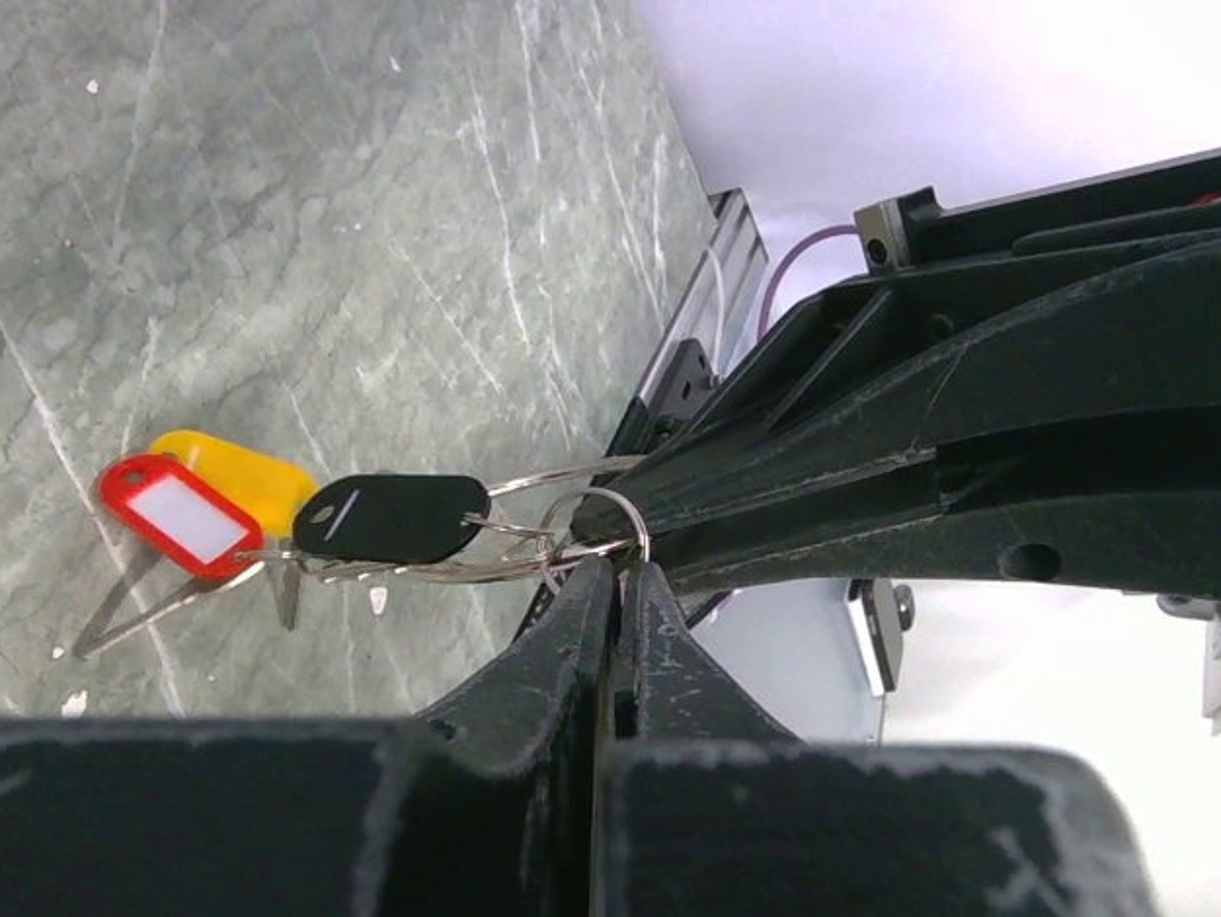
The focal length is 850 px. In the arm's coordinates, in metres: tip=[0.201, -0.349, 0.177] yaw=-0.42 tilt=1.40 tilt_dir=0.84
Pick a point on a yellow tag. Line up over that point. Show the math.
Yellow tag: pixel (262, 482)
Going straight down, the gripper lands at: (104, 628)
Error right in the image ≈ 0.025 m
Error up in the image ≈ 0.046 m
Image right, in the arm's axes = (cos(yaw), sin(yaw)) = (cos(-0.42), sin(-0.42)) = (0.913, -0.408)
Image up, in the arm's axes = (-sin(yaw), cos(yaw)) = (0.408, 0.913)
Move = error right × image right + error up × image up = 0.025 × (0.913, -0.408) + 0.046 × (0.408, 0.913) = (0.042, 0.032) m
Goal = tip + move = (0.201, -0.349) + (0.042, 0.032) = (0.243, -0.317) m
Distance to move = √(0.042² + 0.032²) = 0.053 m
Lined up already (within 0.02 m)? 0.053 ≥ 0.02, so no
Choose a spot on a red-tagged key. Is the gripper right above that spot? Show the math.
Red-tagged key: pixel (164, 502)
Going straight down, the gripper lands at: (104, 628)
Error right in the image ≈ -0.002 m
Error up in the image ≈ 0.032 m
Image right, in the arm's axes = (cos(yaw), sin(yaw)) = (cos(-0.42), sin(-0.42)) = (0.913, -0.408)
Image up, in the arm's axes = (-sin(yaw), cos(yaw)) = (0.408, 0.913)
Move = error right × image right + error up × image up = -0.002 × (0.913, -0.408) + 0.032 × (0.408, 0.913) = (0.011, 0.030) m
Goal = tip + move = (0.201, -0.349) + (0.011, 0.030) = (0.212, -0.319) m
Distance to move = √(0.011² + 0.030²) = 0.032 m
Lined up (within 0.02 m)? 0.032 ≥ 0.02, so no
